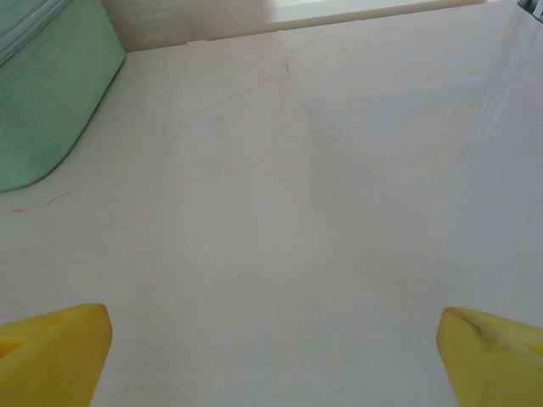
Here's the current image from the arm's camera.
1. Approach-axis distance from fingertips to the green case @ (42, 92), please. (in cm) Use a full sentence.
The axial distance from the jaws to the green case @ (42, 92) is 18.6 centimetres.
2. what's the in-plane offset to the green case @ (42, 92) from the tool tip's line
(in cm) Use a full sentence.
To face the green case @ (42, 92) head-on, the hand should translate 17.3 centimetres to the left and 3.6 centimetres up.
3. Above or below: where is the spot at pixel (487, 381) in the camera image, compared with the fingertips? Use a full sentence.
In the camera image, the spot at pixel (487, 381) is below the fingertips.
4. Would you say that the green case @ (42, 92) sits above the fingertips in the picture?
Yes.
